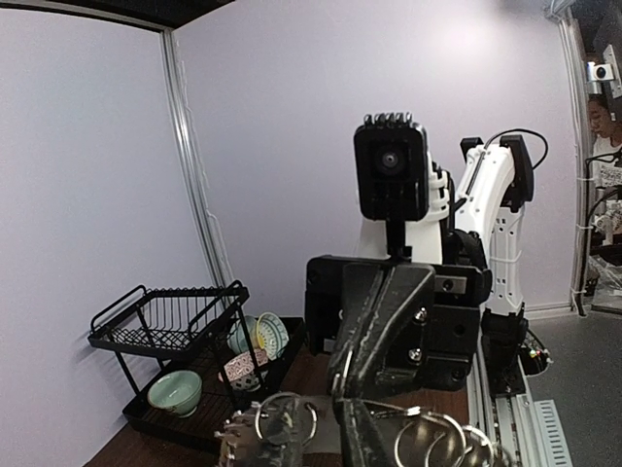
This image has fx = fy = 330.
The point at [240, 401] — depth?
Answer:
around 60 centimeters
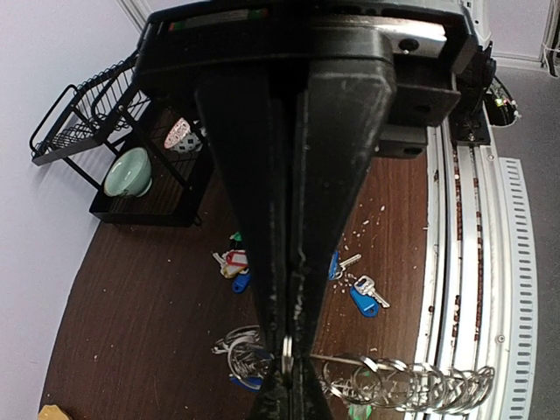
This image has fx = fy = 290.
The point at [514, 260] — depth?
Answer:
around 31 centimeters
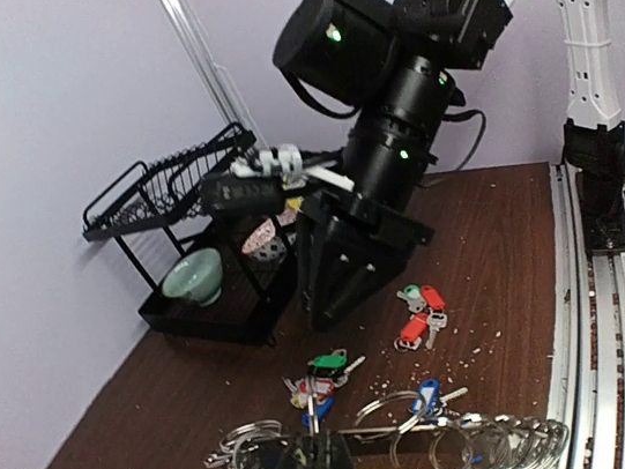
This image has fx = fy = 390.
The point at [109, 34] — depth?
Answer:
around 67 centimeters
